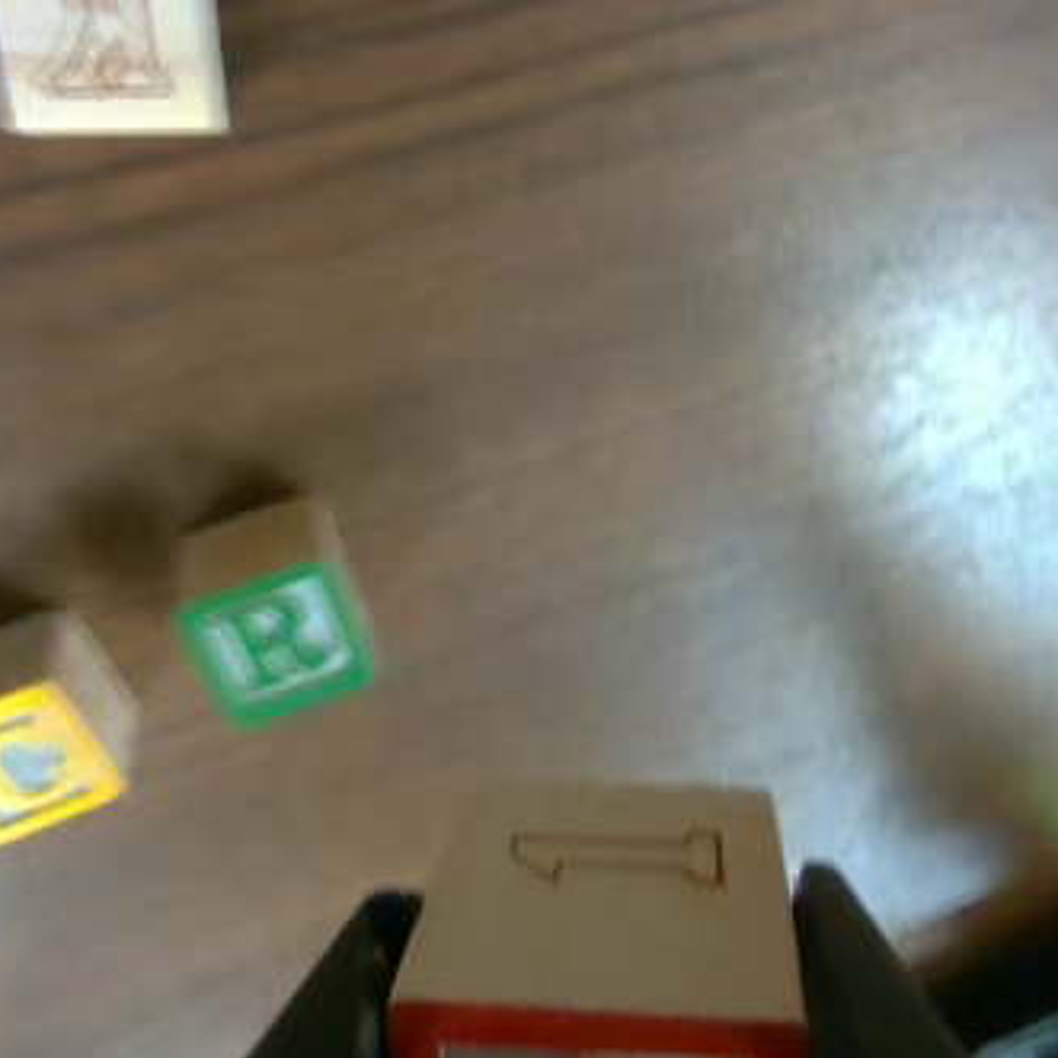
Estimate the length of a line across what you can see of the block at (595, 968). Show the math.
Actual size ≈ 3.0 cm
Edge pixels: (401, 968), (797, 968)
Apparent size = 797 - 401 = 396 px
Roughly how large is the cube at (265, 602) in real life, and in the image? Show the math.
Actual size ≈ 4.0 cm
Edge pixels: (238, 520), (301, 711)
Apparent size = √((301 - 238)² + (711 - 520)²) = 201 px
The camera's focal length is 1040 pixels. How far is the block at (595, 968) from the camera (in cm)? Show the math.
Depth = focal length × actual size / apparent size = 1040 × 3.0 / 396 = 7.9 cm
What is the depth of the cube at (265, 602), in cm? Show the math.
Depth = focal length × actual size / apparent size = 1040 × 4.0 / 201 = 20.7 cm
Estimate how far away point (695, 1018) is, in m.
0.075
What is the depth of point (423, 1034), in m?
0.077
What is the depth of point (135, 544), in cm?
21.0
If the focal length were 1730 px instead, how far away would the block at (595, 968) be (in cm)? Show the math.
Depth = focal length × actual size / apparent size = 1730 × 3.0 / 396 = 13.1 cm
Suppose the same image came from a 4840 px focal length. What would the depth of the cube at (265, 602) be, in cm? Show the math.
Depth = focal length × actual size / apparent size = 4840 × 4.0 / 201 = 96.3 cm
